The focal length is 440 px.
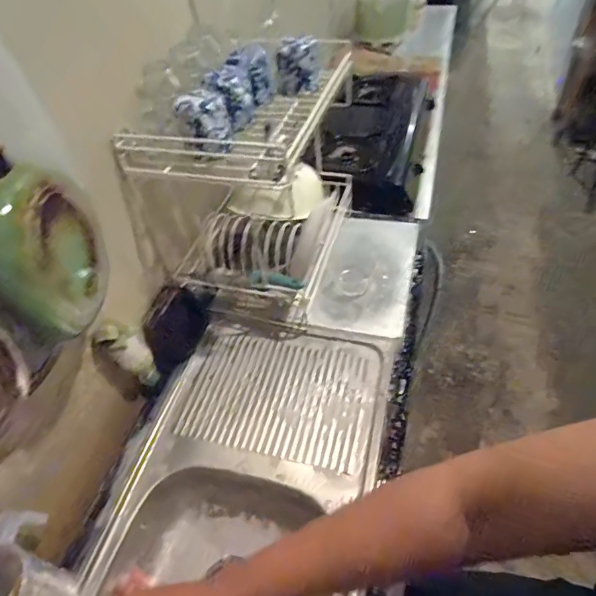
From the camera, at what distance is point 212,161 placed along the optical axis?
710mm

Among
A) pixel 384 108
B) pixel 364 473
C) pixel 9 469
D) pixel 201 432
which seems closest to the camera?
pixel 9 469

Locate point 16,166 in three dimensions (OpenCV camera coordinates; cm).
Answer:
(-30.3, -14.1, 46.9)

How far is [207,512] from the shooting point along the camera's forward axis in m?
0.81

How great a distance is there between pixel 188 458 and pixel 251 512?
0.510ft

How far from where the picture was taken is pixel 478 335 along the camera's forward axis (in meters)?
1.88

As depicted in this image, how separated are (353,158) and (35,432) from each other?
1091 mm

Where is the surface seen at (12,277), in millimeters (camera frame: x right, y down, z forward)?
(-293, -21, 447)

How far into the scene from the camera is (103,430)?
30.39 inches

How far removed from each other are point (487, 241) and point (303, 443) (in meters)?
1.81

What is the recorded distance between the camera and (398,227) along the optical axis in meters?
1.14

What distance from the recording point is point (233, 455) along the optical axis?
0.77 metres

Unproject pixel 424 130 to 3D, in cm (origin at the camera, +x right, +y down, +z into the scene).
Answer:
(55.8, -73.9, 192.1)

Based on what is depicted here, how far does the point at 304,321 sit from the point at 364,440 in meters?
0.28

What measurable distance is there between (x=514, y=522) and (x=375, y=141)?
117.7cm

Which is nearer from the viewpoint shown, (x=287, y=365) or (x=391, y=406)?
(x=391, y=406)

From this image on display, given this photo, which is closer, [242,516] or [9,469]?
[9,469]

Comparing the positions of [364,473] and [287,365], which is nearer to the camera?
[364,473]

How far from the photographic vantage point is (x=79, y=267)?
0.54 meters

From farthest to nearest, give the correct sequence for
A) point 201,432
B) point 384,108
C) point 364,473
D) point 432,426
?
point 432,426
point 384,108
point 201,432
point 364,473

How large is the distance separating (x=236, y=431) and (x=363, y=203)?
80.9 centimetres

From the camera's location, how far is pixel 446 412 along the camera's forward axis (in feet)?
5.77

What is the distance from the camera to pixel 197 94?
2.260 ft
